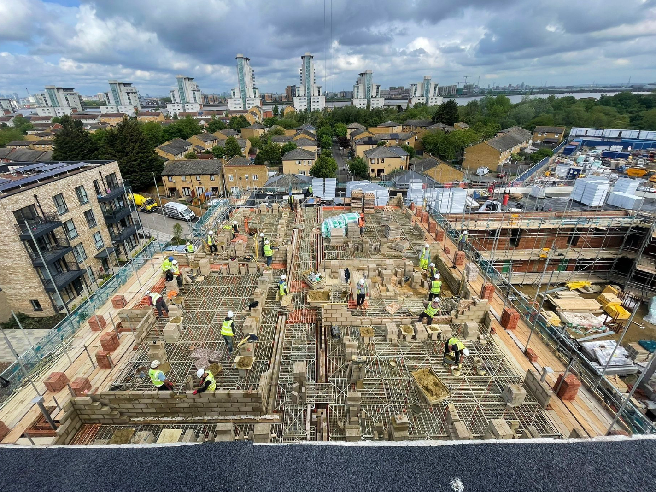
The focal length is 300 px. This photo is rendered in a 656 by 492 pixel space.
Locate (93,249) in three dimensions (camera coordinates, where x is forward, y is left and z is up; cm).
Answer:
(2294, 1818, -30)

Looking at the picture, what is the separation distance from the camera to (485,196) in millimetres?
34493

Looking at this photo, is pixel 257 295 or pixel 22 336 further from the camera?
pixel 22 336

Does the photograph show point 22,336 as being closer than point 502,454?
No

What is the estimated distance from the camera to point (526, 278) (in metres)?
26.8

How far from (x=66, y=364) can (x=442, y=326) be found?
1334 cm

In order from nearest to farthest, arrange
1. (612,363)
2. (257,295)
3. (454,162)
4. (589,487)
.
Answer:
1. (589,487)
2. (257,295)
3. (612,363)
4. (454,162)

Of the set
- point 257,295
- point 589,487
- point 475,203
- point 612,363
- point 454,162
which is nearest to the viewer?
point 589,487

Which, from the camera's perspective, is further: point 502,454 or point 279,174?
point 279,174

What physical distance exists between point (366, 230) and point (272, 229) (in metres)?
6.36

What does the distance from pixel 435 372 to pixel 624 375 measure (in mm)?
15252

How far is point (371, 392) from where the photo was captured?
9341 millimetres

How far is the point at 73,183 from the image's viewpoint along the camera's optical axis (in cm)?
2111

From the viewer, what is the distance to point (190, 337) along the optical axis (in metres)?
11.4

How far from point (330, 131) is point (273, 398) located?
6813cm

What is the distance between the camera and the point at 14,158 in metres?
43.3

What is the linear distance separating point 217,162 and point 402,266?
33532 millimetres

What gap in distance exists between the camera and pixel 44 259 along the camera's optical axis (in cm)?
1839

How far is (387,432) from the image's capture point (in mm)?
8024

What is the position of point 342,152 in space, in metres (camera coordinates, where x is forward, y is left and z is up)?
(68.77, -3.31, 21.17)

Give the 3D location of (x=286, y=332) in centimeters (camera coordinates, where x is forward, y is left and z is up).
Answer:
(1166, 160, -334)

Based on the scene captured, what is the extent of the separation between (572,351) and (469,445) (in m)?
10.8

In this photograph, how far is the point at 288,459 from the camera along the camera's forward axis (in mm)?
4472
